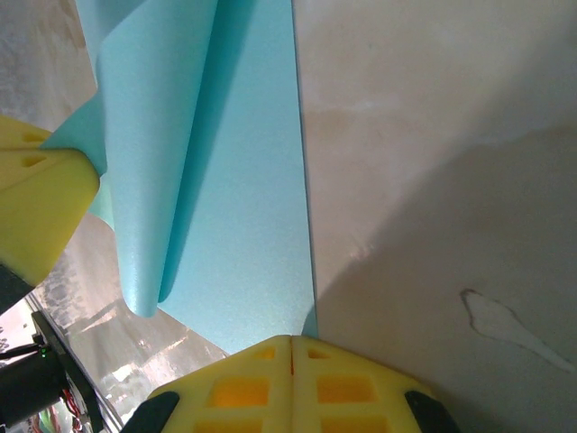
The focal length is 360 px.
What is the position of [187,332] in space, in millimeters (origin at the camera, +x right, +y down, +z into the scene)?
(-40, 44, 140)

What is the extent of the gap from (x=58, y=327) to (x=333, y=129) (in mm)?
442

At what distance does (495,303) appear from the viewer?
5.4cm

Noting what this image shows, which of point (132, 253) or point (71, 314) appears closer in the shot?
point (132, 253)

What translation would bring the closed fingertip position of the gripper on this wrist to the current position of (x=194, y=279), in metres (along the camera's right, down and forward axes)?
(-0.033, -0.015, 0.030)

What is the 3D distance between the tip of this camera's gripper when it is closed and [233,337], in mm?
29

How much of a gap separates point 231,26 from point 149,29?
1.7 centimetres

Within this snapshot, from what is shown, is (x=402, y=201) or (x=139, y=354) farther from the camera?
(x=139, y=354)

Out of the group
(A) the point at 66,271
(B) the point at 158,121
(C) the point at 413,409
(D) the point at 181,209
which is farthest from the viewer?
(A) the point at 66,271

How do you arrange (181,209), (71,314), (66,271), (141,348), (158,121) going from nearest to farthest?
(158,121) → (181,209) → (141,348) → (66,271) → (71,314)

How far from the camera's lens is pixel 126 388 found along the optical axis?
0.241 m

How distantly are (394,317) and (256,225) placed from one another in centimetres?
4.0

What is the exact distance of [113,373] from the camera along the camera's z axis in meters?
0.258

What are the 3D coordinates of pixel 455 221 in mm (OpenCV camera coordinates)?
(26, 0, 55)

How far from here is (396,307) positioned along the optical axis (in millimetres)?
68

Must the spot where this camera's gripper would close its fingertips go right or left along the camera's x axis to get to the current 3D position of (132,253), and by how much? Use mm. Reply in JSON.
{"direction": "left", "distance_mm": 54}

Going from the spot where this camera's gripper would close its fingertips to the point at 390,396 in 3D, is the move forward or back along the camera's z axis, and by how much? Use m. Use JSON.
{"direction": "back", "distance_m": 0.031}

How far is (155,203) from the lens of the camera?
0.338 feet

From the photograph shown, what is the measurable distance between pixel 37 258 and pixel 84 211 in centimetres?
2.0

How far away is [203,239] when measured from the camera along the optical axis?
4.36 inches

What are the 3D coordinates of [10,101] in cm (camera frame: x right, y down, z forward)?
(-20.1, -8.6, 25.4)

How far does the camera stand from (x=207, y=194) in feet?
0.334

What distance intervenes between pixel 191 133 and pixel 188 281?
2.13 inches

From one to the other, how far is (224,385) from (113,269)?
14.2cm

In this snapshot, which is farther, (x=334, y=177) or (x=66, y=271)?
(x=66, y=271)

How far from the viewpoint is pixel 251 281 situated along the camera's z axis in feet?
0.325

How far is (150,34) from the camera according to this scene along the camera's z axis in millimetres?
72
